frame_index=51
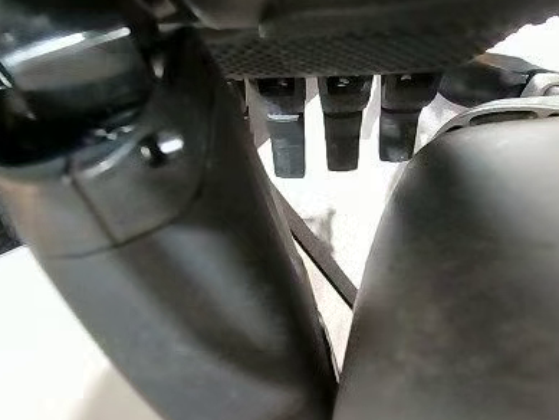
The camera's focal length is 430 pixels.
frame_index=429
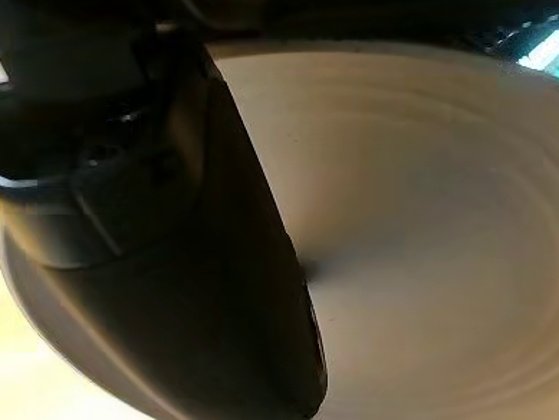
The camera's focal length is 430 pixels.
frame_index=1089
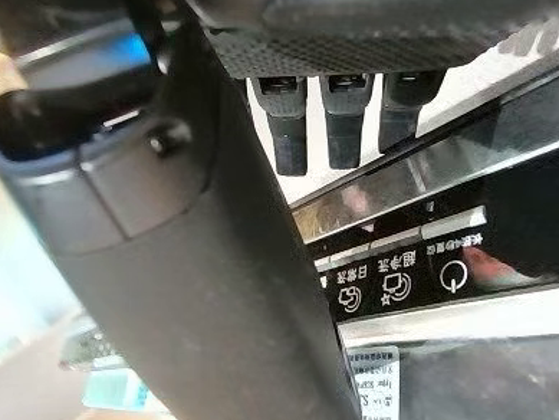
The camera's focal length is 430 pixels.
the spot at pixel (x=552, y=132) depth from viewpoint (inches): 4.4
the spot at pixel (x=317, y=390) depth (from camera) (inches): 3.2
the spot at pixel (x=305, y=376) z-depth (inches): 3.0
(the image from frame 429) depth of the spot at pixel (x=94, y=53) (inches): 2.2
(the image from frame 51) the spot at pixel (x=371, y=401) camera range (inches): 2.5
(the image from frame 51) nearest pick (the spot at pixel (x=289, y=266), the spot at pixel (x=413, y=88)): spot at pixel (x=289, y=266)
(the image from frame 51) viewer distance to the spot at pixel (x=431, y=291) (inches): 2.9
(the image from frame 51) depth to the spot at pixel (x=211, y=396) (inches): 2.8
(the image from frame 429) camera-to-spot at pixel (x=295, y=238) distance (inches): 5.4
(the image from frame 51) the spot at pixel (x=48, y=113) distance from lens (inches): 2.1
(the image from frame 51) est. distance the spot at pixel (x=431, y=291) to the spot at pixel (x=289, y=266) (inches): 1.0
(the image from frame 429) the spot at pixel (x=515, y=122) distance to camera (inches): 3.5
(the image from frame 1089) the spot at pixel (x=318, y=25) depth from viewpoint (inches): 2.1
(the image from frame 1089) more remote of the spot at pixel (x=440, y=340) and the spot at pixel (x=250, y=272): spot at pixel (x=440, y=340)
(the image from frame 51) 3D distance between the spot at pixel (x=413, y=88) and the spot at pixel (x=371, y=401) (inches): 4.1
